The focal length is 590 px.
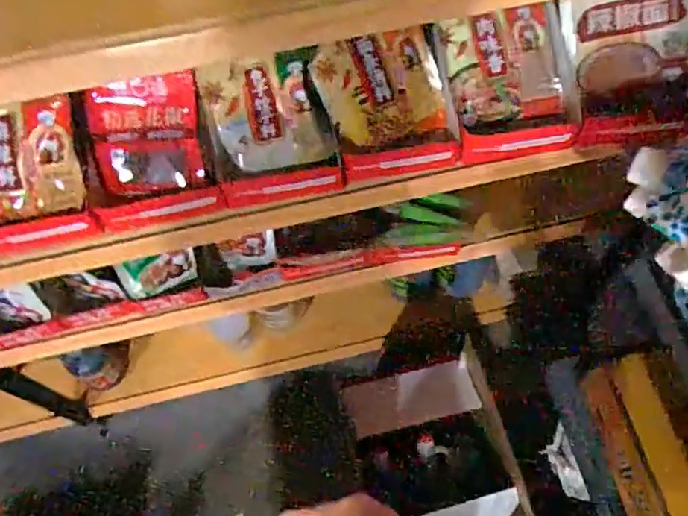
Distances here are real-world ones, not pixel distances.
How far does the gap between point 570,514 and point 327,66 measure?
0.733 meters

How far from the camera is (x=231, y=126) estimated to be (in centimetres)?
75.0

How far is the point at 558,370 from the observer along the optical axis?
0.930 metres

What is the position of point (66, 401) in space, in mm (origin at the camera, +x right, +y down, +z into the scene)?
(-600, 311, 1282)

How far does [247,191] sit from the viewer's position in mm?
789

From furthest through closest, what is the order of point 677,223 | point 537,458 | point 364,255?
point 364,255 → point 537,458 → point 677,223

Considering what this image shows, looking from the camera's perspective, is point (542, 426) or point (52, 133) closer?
point (52, 133)

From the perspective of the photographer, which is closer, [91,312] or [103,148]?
[103,148]

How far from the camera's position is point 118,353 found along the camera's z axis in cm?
126.4

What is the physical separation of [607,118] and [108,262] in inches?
29.41

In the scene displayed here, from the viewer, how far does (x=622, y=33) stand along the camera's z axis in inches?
29.58

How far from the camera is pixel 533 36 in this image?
79.4 centimetres

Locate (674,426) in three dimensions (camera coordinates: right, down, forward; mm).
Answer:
(417, 213, 728)

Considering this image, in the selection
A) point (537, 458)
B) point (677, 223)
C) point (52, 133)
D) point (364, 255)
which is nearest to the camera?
point (677, 223)

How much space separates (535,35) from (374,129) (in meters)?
0.263

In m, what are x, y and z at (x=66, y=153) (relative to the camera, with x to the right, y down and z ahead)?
(-0.333, -0.125, 0.711)

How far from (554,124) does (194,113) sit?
1.588 feet

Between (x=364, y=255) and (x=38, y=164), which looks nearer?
(x=38, y=164)

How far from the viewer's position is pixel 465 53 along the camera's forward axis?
0.773m

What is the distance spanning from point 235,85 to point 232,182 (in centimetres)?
12.4

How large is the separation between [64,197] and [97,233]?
63 millimetres

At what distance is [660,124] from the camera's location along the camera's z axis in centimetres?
76.5

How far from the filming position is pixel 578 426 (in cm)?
88.3
